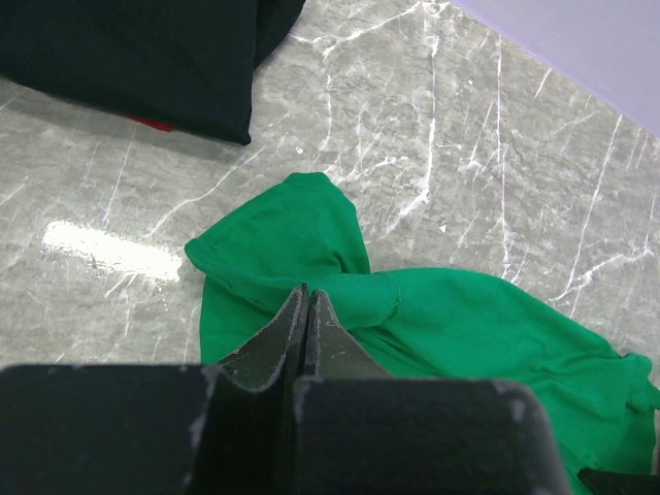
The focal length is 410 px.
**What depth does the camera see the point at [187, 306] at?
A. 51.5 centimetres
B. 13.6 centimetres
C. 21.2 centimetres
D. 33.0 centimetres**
D. 33.0 centimetres

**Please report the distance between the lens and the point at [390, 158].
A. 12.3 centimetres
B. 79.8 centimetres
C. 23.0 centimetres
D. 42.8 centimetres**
D. 42.8 centimetres

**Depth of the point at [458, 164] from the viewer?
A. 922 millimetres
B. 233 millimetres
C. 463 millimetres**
C. 463 millimetres

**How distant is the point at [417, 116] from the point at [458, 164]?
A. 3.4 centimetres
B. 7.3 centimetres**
B. 7.3 centimetres

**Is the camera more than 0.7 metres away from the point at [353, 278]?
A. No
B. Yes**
A. No

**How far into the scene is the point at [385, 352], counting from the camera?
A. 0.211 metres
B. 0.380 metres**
B. 0.380 metres

